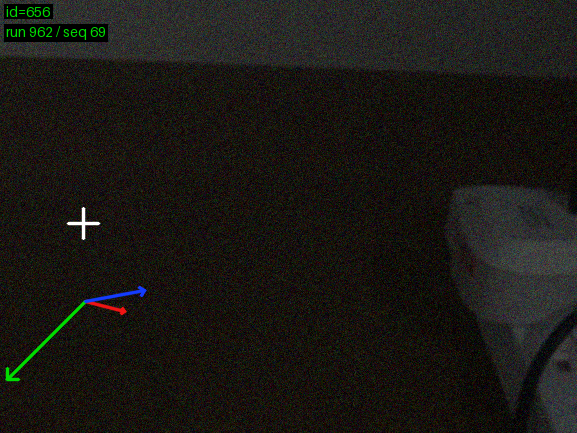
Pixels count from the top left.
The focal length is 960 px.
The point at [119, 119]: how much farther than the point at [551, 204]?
My estimate is 159 mm.

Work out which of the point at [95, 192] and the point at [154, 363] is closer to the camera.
The point at [154, 363].

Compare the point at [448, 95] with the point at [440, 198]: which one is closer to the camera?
The point at [440, 198] sits closer.

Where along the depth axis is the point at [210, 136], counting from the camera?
Approximately 544 mm.

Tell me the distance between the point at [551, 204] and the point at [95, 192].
That's roughly 217 mm.

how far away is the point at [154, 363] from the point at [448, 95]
Best guess: 318 mm.

